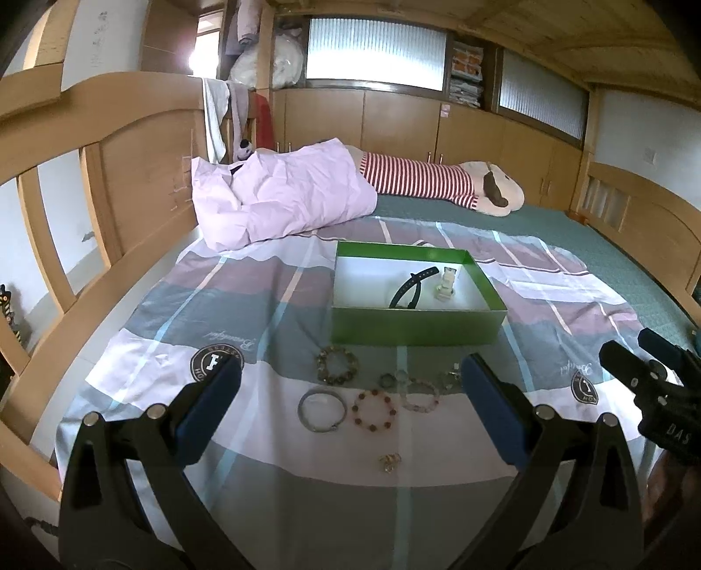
Tell me the distance from the viewpoint to the striped shirt near column 438, row 180. Answer in a sentence.
It's roughly 107.5 centimeters from the lens.
Which is the far one, the green box near column 412, row 327 or the crumpled pink quilt near column 281, row 197? Answer in a sentence.
The crumpled pink quilt is the farther one.
What's the z-distance of the pale watch near column 446, row 283 from the camera? Tell me briefly.
47.3 centimeters, roughly.
